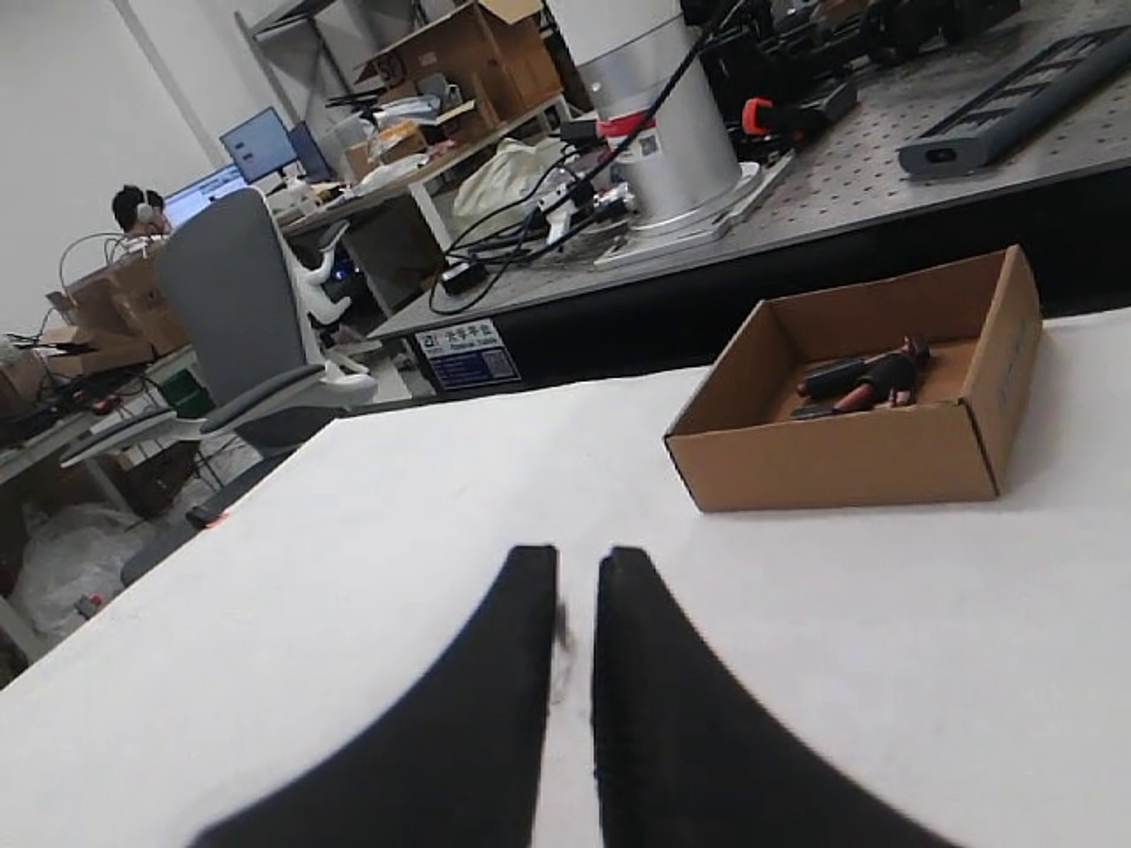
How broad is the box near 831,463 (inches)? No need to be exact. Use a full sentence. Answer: The breadth of the box near 831,463 is about 7 inches.
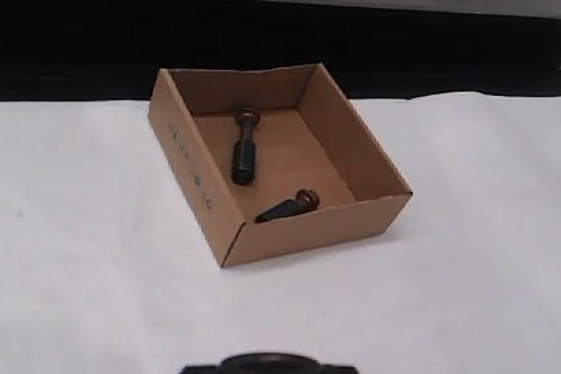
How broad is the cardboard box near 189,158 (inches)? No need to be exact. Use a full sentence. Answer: The breadth of the cardboard box near 189,158 is about 6 inches.
